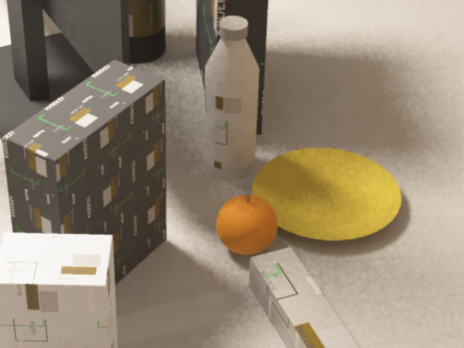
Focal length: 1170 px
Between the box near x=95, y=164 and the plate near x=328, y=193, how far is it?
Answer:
Straight line: 0.33 metres.
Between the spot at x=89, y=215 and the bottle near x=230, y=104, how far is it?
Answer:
Straight line: 0.24 metres.
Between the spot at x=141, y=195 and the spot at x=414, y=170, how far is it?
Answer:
Straight line: 0.35 metres.
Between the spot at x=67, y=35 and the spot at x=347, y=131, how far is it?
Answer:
Straight line: 0.35 metres.
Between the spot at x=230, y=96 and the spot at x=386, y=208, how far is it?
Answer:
Straight line: 0.21 metres.
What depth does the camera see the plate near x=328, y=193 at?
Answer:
About 1.29 metres from the camera.
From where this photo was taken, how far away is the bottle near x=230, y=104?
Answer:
Maybe 1.25 metres.
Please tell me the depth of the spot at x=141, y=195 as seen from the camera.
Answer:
I'd estimate 1.15 metres.
